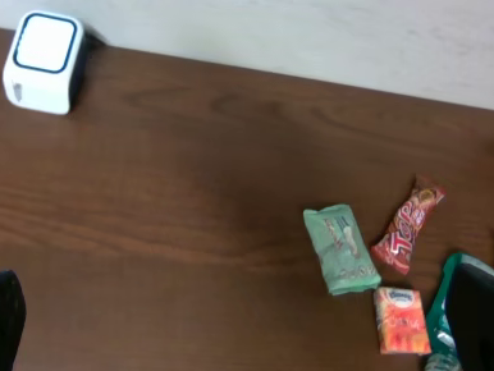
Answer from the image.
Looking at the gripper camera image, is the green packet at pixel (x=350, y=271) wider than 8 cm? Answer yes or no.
No.
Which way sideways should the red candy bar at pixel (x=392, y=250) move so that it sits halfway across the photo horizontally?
Left.
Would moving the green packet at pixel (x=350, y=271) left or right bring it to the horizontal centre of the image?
Left.
